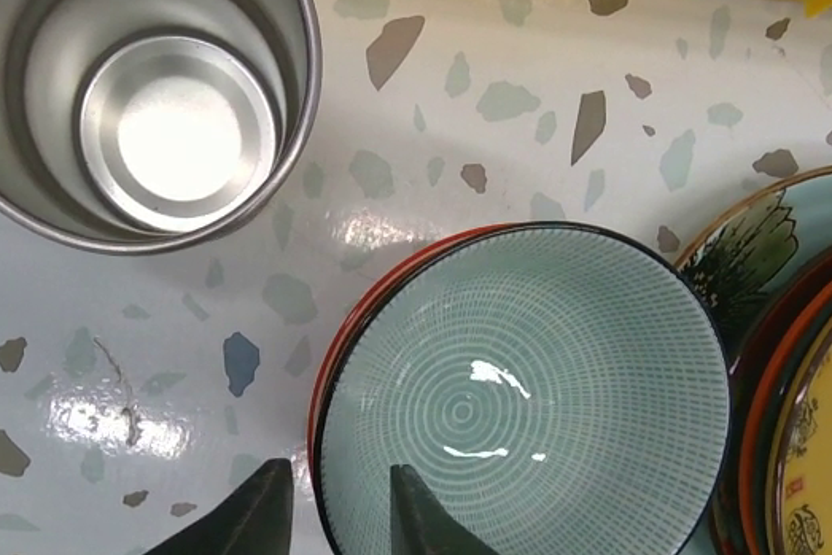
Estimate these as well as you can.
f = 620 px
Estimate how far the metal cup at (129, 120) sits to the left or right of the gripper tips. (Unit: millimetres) Probably 68 mm left.
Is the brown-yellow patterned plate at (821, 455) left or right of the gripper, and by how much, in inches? Estimate: 6.2 in right.
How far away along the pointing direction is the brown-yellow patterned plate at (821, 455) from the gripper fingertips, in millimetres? Something like 33 mm.
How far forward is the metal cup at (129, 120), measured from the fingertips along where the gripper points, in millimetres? Around 109 mm to go.
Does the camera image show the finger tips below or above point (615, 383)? The finger tips appear below point (615, 383) in the camera image.
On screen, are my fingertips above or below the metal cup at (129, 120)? In the image, the fingertips are below the metal cup at (129, 120).
